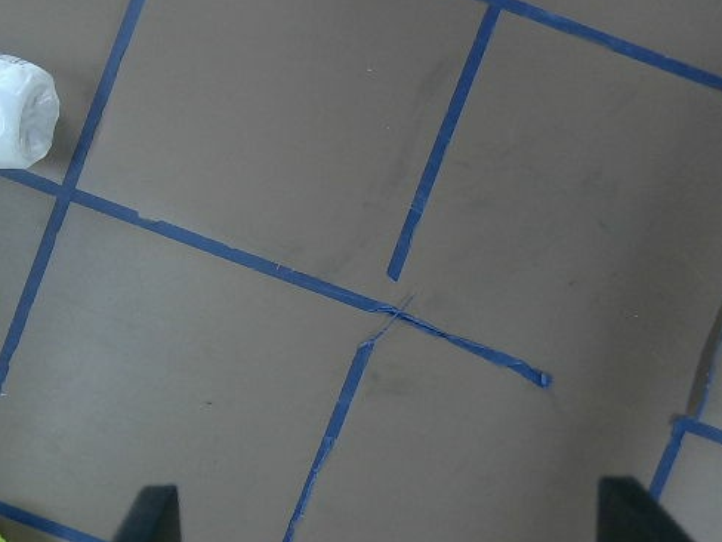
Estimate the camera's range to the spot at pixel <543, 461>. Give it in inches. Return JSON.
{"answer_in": 20.1}
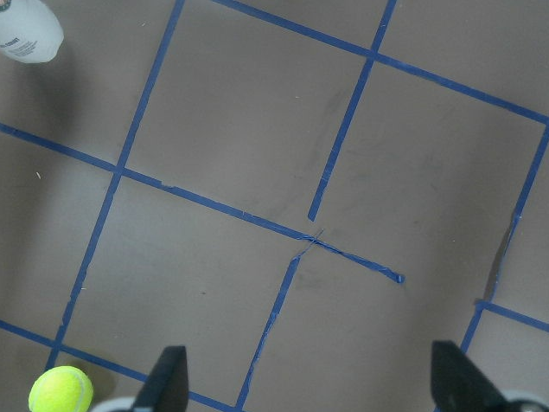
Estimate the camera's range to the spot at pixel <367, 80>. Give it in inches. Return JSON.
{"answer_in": 19.2}
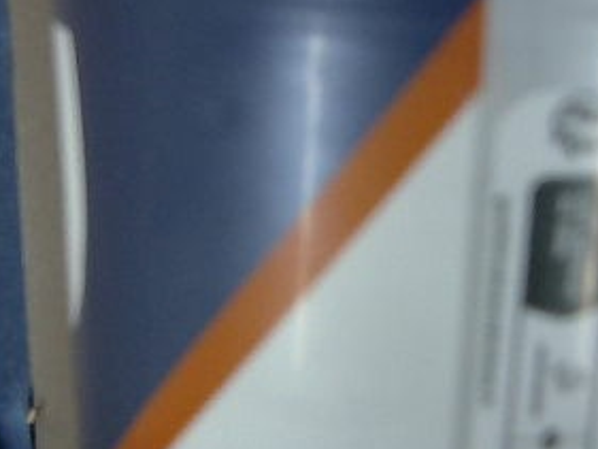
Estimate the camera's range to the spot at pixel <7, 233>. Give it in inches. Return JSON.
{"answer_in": 5.8}
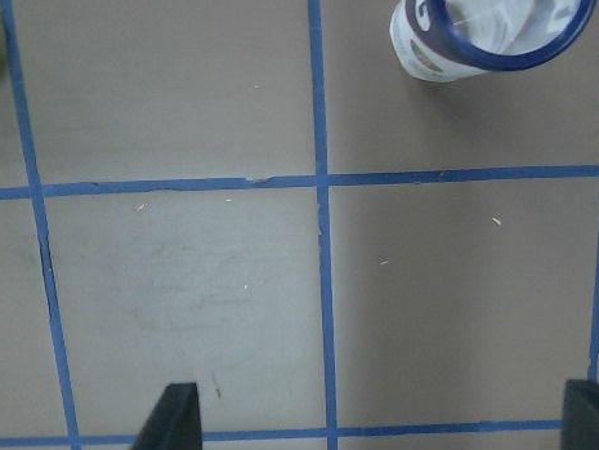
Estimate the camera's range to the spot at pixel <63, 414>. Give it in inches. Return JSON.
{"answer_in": 21.9}
